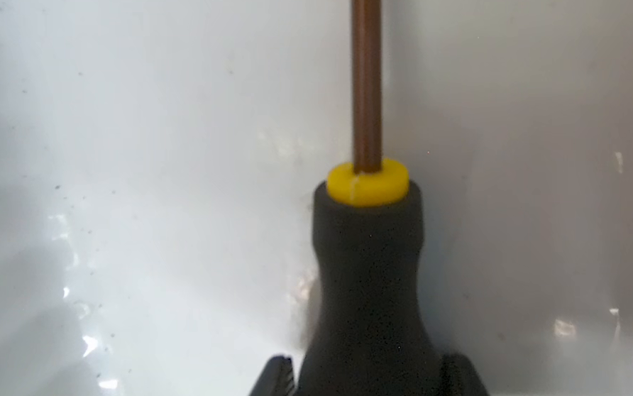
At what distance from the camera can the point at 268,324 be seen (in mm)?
118

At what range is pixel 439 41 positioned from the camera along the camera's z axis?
77 millimetres

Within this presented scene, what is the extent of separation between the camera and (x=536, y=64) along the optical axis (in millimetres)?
72

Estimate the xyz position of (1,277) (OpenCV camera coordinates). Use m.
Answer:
(-0.064, 0.014, 0.112)

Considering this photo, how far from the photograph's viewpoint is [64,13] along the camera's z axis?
0.10 meters

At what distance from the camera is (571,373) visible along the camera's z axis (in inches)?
3.78

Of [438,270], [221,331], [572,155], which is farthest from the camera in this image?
[221,331]

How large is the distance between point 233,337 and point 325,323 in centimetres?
4.1

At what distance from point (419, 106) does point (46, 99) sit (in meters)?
0.08

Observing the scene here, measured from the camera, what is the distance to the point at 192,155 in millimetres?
102

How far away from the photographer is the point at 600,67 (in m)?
0.07

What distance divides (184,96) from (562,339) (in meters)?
0.09

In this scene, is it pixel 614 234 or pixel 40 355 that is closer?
pixel 614 234

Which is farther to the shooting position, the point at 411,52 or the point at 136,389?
the point at 136,389

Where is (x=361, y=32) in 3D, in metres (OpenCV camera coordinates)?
(0.007, -0.025, 0.075)

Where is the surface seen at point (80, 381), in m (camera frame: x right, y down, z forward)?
(-0.055, 0.039, 0.133)

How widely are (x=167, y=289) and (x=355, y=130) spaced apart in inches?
2.50

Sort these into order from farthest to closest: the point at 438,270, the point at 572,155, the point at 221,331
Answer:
the point at 221,331, the point at 438,270, the point at 572,155

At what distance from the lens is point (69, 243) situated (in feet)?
0.40

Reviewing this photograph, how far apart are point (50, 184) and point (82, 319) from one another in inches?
1.27

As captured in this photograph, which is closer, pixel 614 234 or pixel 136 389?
pixel 614 234

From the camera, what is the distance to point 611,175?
76 mm

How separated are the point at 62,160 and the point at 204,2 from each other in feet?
0.16
